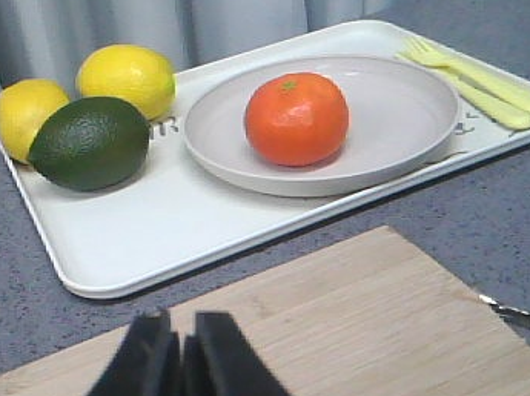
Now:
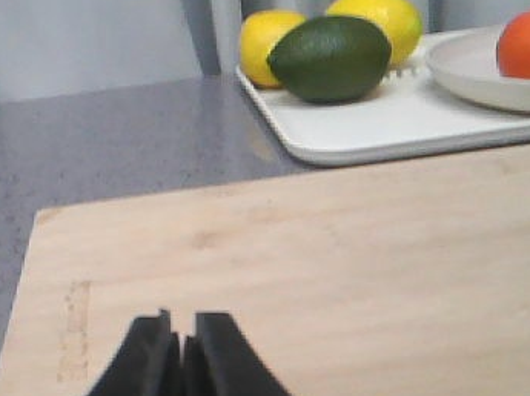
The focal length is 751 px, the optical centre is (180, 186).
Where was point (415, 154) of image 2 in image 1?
[185, 272]
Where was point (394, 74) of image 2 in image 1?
[157, 130]
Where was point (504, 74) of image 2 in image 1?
[254, 154]
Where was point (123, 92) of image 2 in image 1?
out of view
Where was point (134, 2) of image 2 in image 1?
out of view
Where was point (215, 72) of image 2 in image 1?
out of view
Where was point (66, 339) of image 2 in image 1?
out of view
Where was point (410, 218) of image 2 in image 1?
out of view
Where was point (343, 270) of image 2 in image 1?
out of view
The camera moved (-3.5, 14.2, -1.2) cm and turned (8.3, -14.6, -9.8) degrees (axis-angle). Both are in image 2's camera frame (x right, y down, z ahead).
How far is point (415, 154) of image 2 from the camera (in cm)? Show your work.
Same point in image 1: (185, 272)
Lens distortion: small
Corrected for the turn = (185, 272) rotated by (-8.3, 14.6, 9.8) degrees = (358, 406)
Disparity in y = 406 − 154 = 252 px
Pixels from centre = 406 − 186 = 220 px
Depth = (focal length × move down − pixels from centre × move ahead) / disparity = (751 × 14.2 − 220 × (-1.2)) / 252 = (10664.2 − (-264)) / 252 = 10928.2 / 252 = 43.4 cm
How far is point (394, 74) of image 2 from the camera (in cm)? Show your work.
Same point in image 1: (157, 130)
Lens distortion: small
Corrected for the turn = (157, 130) rotated by (-8.3, 14.6, 9.8) degrees = (351, 253)
Disparity in y = 253 − 74 = 179 px
Pixels from centre = 253 − 186 = 67 px
Depth = (focal length × move down − pixels from centre × move ahead) / disparity = (751 × 14.2 − 67 × (-1.2)) / 179 = (10664.2 − (-80.4)) / 179 = 10744.6 / 179 = 60.0 cm
